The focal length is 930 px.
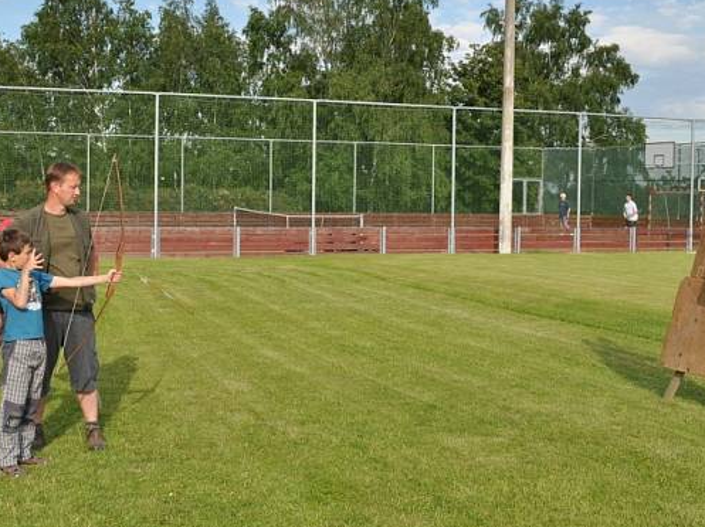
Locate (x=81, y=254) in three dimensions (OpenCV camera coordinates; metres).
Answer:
(-1.85, -0.06, 6.20)

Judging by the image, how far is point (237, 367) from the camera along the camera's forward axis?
9586 mm

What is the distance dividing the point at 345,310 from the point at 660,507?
29.0 feet

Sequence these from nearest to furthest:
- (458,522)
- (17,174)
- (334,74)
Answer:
1. (458,522)
2. (17,174)
3. (334,74)

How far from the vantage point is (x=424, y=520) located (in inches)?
204

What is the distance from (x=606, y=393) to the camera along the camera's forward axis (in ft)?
28.7

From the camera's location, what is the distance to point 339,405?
7952 mm

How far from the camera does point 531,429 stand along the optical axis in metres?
7.27

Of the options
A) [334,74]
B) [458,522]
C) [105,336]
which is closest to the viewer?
[458,522]

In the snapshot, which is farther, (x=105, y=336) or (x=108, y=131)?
(x=108, y=131)

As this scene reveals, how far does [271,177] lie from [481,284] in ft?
45.2

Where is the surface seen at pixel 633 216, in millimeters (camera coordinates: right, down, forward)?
(9378, -1612, 31726)

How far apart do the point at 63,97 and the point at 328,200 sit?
927 cm

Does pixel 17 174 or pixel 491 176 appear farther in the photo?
pixel 491 176

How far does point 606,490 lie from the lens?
19.1 ft

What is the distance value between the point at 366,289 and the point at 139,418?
981 cm

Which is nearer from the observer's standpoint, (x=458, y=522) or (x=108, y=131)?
(x=458, y=522)

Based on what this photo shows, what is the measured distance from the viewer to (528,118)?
40.2 meters

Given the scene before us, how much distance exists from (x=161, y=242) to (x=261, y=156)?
265 inches

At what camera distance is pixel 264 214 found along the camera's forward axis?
29.6 meters

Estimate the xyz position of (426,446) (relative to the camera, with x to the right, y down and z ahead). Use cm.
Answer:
(52, 131, 672)

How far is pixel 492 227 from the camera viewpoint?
105 feet

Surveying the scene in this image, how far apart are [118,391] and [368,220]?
76.1ft
